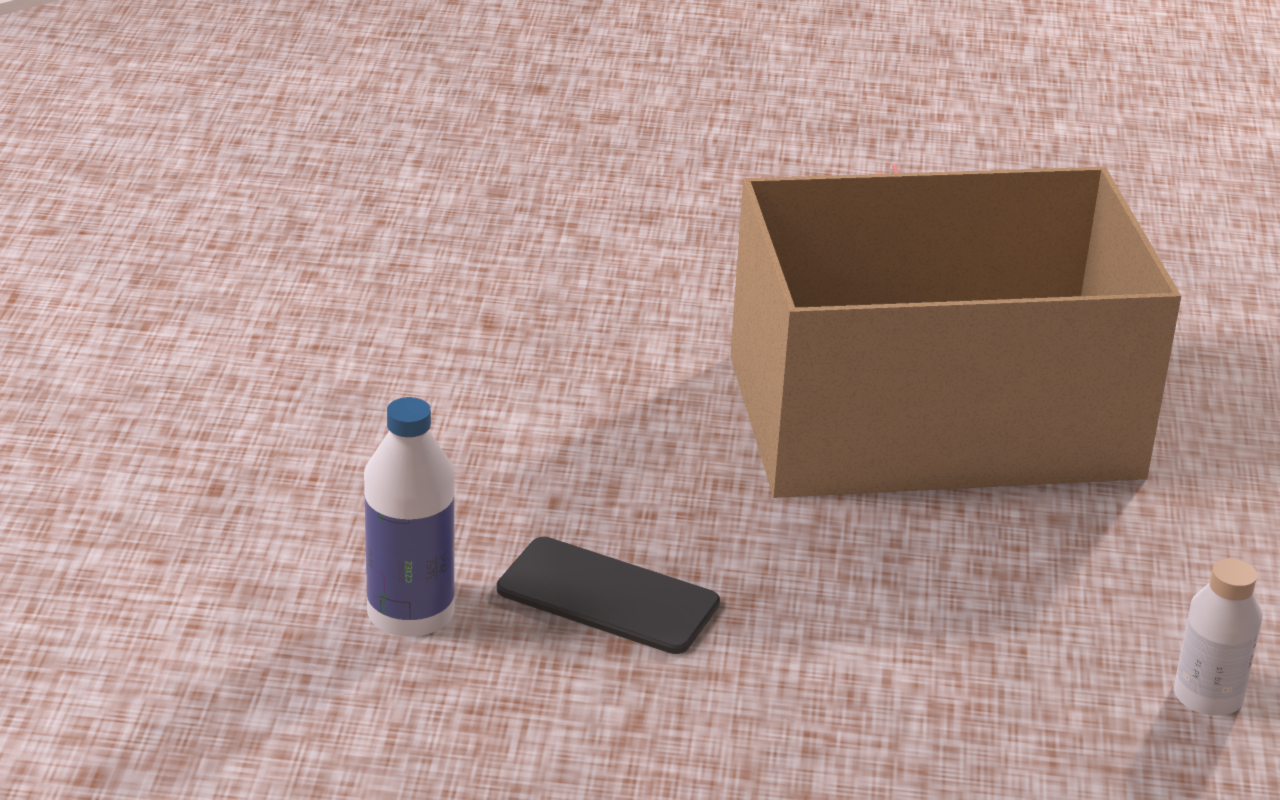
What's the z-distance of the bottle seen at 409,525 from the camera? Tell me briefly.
Approximately 1.79 metres.
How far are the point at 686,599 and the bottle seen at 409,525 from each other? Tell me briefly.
Somewhere around 0.22 metres.
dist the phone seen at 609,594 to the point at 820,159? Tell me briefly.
About 0.71 metres, straight-line.
